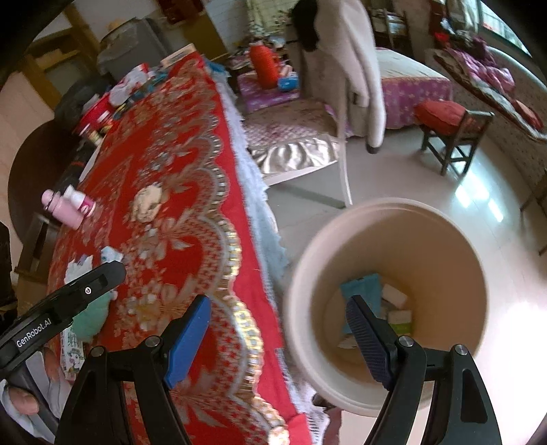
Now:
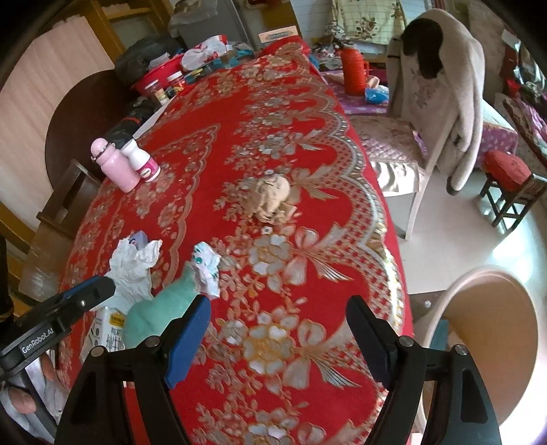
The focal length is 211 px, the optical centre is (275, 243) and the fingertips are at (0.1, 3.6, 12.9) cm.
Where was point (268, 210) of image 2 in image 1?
[142, 212]
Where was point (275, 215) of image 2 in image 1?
[147, 214]
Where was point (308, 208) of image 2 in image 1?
[172, 202]
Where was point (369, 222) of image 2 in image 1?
[209, 197]
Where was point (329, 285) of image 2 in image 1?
[179, 254]
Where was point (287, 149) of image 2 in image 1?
[168, 161]
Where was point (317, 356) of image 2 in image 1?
[173, 310]
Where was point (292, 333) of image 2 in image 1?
[159, 296]
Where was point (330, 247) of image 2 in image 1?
[181, 226]
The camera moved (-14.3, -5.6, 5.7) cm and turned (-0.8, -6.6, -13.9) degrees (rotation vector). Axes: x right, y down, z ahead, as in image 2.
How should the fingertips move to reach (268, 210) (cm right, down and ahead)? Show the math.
Match in image 1: (142, 212)
Lens distortion: too large to triangulate
Estimated depth ≈ 23.0 cm
Right of the camera = (x − centre x) × depth ÷ focal length = (268 − 275) × 23.0 ÷ 211 = -0.8 cm
Down from the camera = (y − centre y) × depth ÷ focal length = (210 − 243) × 23.0 ÷ 211 = -3.6 cm
From the fingertips = (right, down, depth) − fingertips = (-0.8, -3.6, 23.0) − (0.1, 3.6, 12.9) = (-0.9, -7.2, 10.1) cm
Between the fingers? no
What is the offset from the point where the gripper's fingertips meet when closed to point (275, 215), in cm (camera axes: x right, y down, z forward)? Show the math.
Match in image 1: (147, 214)
Lens distortion: too large to triangulate
Estimated depth ≈ 23.3 cm
Right of the camera = (x − centre x) × depth ÷ focal length = (275 − 275) × 23.3 ÷ 211 = 0.0 cm
Down from the camera = (y − centre y) × depth ÷ focal length = (215 − 243) × 23.3 ÷ 211 = -3.1 cm
From the fingertips = (right, down, depth) − fingertips = (0.0, -3.1, 23.3) − (0.1, 3.6, 12.9) = (-0.1, -6.7, 10.4) cm
Between the fingers? no
